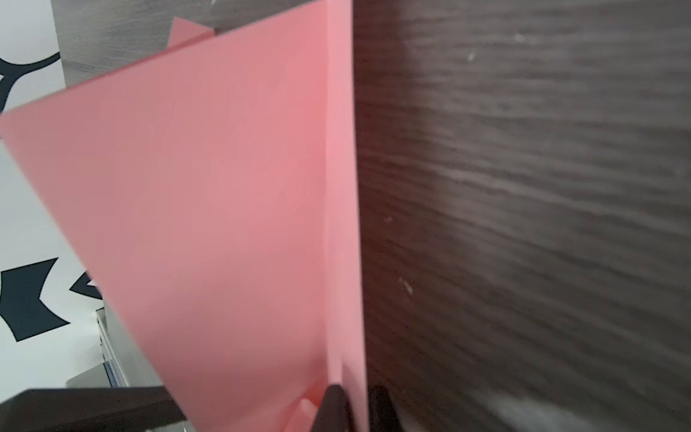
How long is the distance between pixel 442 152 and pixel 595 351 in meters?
0.040

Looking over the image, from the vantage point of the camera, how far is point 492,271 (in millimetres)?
75

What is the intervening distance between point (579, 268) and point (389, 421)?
45 millimetres

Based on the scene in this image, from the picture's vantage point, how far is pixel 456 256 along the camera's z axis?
0.080m

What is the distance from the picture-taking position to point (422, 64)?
0.246 ft

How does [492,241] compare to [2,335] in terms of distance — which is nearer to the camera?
[492,241]

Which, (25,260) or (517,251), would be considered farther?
(25,260)

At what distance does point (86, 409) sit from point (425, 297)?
0.126 meters

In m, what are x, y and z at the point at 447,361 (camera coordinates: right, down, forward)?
(0.022, 0.029, 0.089)

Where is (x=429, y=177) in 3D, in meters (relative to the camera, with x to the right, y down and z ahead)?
(0.017, -0.008, 0.080)

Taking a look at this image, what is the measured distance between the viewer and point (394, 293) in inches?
3.82

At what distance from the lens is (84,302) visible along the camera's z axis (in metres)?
0.607

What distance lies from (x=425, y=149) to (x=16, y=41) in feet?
1.956

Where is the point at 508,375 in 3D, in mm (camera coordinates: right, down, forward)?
(31, 28, 77)

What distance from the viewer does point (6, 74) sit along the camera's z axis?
478mm

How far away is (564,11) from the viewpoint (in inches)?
2.13

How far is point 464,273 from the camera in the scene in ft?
0.262

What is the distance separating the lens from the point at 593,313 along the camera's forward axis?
62mm

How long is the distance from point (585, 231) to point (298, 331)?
0.269 ft

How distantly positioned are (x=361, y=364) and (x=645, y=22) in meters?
0.075

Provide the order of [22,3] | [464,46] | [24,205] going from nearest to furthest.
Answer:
[464,46]
[22,3]
[24,205]

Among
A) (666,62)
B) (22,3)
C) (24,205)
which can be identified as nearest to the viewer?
(666,62)

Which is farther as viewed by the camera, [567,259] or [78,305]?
[78,305]
